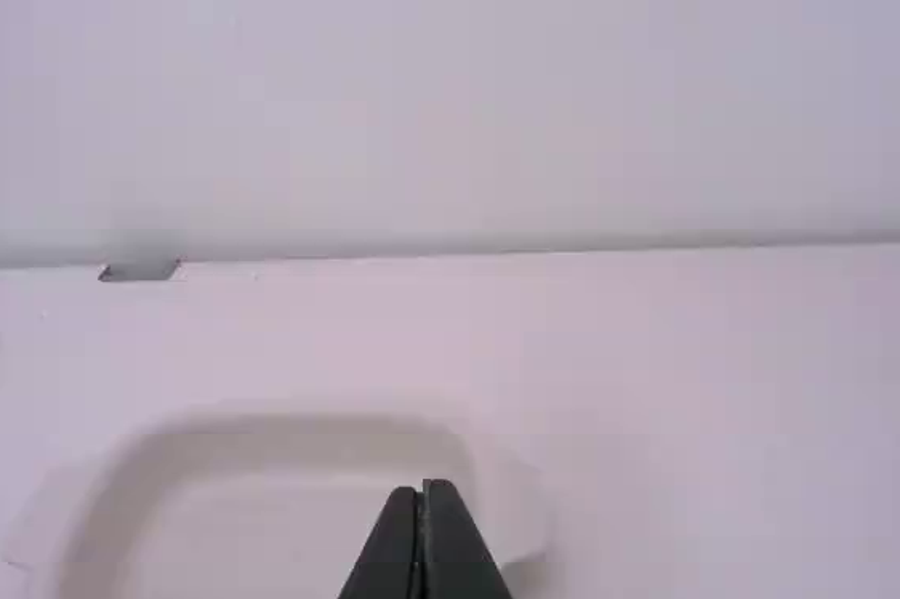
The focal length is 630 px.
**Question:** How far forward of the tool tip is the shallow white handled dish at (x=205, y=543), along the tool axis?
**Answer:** I'd say 6.2 inches.

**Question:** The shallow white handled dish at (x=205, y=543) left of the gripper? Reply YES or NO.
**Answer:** YES

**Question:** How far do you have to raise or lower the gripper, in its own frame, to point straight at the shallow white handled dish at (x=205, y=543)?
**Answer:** It's 7.2 inches down in the gripper's frame.

